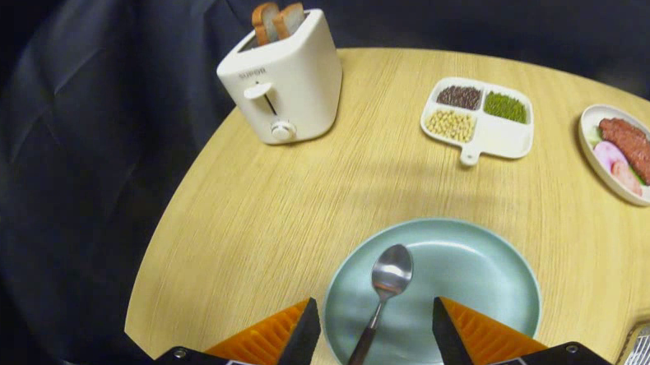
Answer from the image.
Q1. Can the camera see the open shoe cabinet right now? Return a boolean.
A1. false

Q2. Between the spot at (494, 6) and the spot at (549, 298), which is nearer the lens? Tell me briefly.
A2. The spot at (549, 298), I think.

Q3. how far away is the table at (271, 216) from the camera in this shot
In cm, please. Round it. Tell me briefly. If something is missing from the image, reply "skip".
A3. Roughly 35 cm from the viewpoint.

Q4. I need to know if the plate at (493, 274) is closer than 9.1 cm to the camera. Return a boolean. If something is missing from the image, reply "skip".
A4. false

